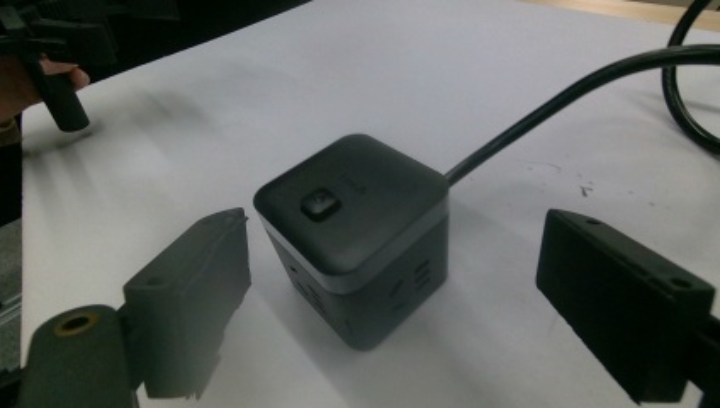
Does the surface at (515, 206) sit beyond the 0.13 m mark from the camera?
yes

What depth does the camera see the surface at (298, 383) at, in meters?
about 0.149 m

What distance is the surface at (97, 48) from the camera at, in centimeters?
about 21.8 cm

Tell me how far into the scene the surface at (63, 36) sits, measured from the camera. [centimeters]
about 21.5 cm

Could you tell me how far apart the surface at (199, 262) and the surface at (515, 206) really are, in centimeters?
about 16.8 cm

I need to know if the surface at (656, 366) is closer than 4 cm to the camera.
no

